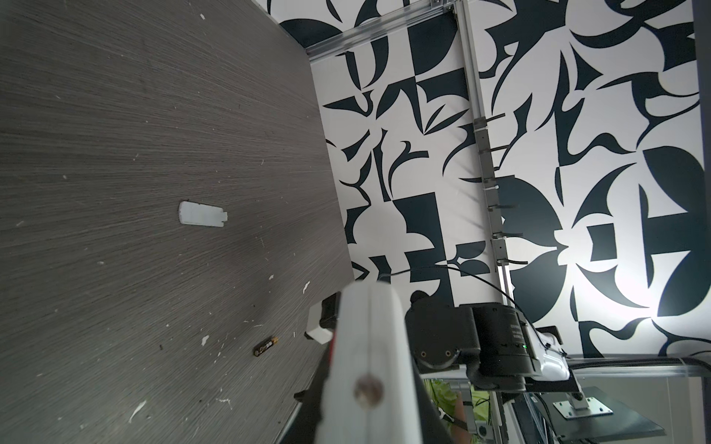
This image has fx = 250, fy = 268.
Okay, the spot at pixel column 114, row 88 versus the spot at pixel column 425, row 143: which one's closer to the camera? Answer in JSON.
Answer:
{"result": "spot at pixel column 114, row 88"}
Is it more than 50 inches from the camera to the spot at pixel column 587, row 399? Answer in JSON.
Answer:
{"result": false}
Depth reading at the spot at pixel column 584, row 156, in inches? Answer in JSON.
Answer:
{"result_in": 26.1}
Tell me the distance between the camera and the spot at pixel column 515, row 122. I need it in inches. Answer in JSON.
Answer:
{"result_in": 27.2}
